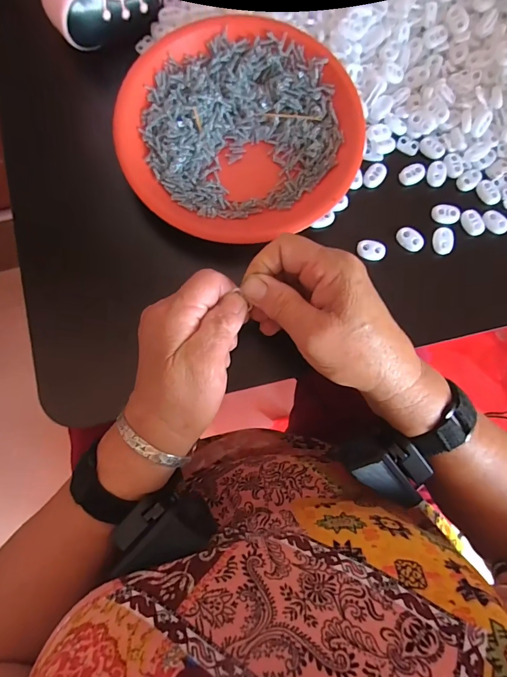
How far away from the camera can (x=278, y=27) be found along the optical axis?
0.317 metres

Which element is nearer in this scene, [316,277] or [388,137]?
[316,277]

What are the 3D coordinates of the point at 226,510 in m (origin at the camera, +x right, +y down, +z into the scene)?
(-0.020, 0.125, 0.278)

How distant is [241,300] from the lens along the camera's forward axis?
9.83 inches

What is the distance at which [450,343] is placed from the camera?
618 millimetres

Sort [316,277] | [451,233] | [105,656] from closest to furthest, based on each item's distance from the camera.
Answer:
1. [105,656]
2. [316,277]
3. [451,233]

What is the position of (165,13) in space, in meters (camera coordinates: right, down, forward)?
(-0.078, -0.288, 0.338)

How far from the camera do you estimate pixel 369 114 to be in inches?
12.92

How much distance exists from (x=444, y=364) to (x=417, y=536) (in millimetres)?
460

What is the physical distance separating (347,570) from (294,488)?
88 mm

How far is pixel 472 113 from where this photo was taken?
32.7 centimetres

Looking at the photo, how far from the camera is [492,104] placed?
0.329m

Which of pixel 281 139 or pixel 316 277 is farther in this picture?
pixel 281 139

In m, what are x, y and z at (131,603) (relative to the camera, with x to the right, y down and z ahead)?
(-0.061, 0.133, 0.192)

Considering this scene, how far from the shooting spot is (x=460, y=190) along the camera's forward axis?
12.99 inches

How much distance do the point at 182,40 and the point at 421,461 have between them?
0.374m

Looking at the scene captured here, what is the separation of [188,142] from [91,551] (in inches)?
12.16

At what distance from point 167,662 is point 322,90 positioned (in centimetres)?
39.1

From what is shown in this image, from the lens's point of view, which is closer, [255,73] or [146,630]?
[146,630]

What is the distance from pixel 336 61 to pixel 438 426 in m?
0.297

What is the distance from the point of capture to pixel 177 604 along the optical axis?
190 millimetres

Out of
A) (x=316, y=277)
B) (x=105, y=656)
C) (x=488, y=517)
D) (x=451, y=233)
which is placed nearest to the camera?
(x=105, y=656)

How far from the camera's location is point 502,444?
0.263 metres
